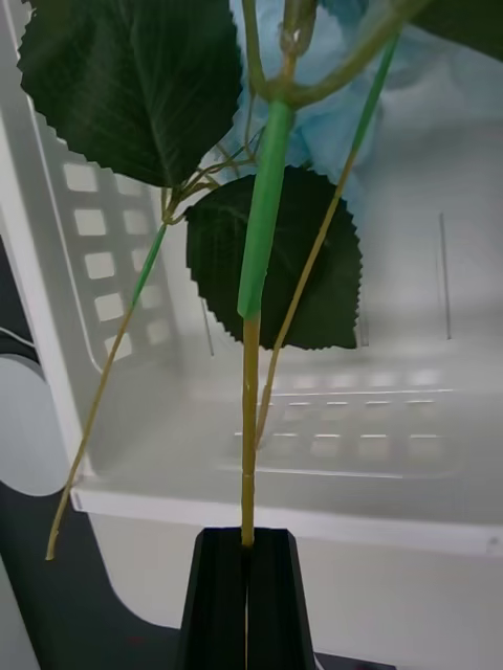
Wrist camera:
- the point at x=140, y=384 camera range (cm): 27.1
- camera range to the point at x=284, y=418 (cm): 26.2
- the point at x=17, y=188 vs the point at x=375, y=315 nearer camera: point at x=17, y=188
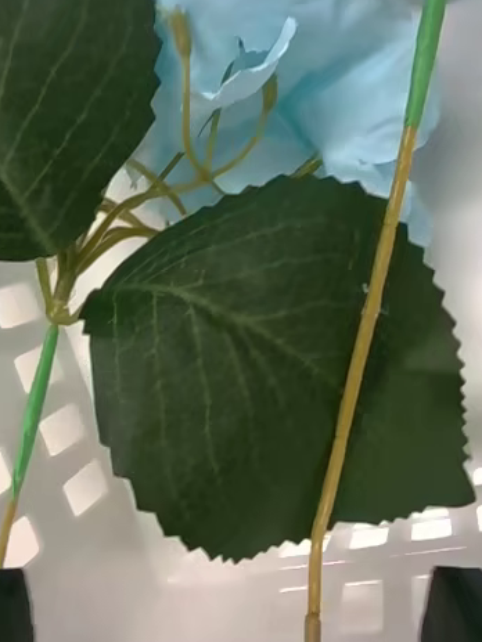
- the point at x=438, y=212 camera range (cm): 17.9
- camera range to the point at x=439, y=606 (cm): 10.9
- the point at x=108, y=606 vs the point at x=164, y=316 nearer camera: point at x=164, y=316
